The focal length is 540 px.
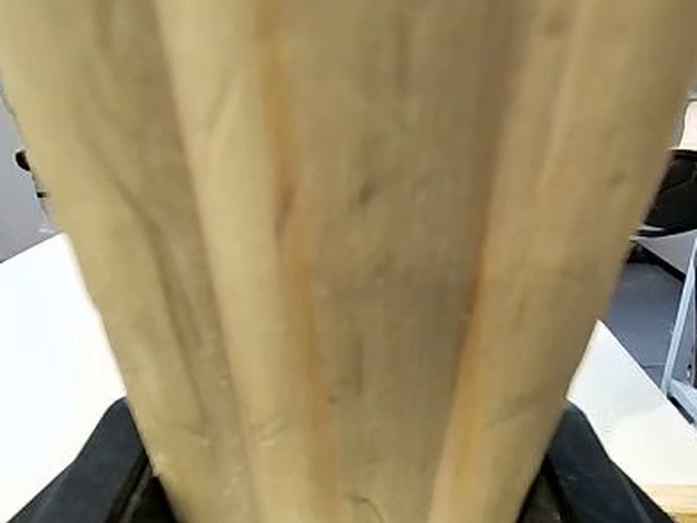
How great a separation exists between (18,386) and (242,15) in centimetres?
47.7

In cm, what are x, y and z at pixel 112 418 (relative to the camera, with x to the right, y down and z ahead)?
(-3.2, 2.1, 7.2)

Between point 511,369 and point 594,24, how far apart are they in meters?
0.031

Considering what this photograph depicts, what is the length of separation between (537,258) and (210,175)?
0.100 ft

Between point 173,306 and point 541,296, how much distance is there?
0.036 meters

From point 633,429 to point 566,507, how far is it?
0.343 meters

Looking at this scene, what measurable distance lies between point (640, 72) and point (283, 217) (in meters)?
0.032

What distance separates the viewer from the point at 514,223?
5.0cm

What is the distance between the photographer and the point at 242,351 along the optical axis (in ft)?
0.174

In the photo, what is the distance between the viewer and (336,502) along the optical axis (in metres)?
0.059

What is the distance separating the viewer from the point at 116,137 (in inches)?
1.86

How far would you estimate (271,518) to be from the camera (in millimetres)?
61

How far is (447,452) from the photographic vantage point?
5.8 cm

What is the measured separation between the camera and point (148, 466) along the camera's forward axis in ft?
0.214

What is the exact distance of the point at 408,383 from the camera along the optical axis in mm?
54

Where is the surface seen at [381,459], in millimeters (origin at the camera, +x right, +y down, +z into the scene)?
(4, 22, 57)

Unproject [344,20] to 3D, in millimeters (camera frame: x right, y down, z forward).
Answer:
(0, -18, 44)

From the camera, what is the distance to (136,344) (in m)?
0.054
